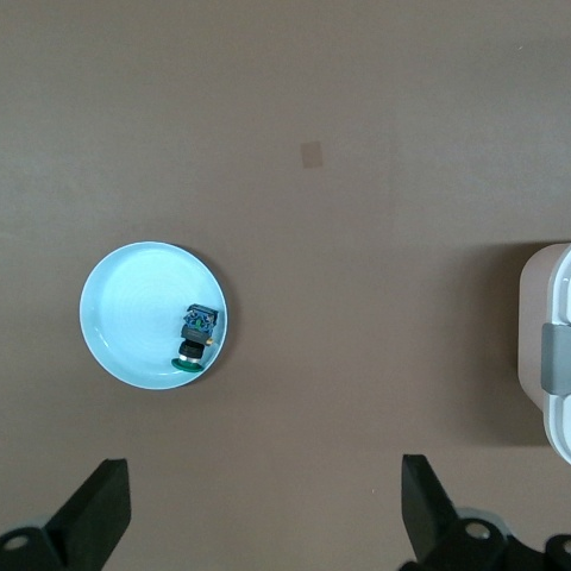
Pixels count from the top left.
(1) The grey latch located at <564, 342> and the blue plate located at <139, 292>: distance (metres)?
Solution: 0.470 metres.
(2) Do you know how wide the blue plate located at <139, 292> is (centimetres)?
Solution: 18.4 centimetres.
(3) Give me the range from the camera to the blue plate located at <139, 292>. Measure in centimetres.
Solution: 57.8 centimetres.
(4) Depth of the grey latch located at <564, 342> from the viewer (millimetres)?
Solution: 409 millimetres.
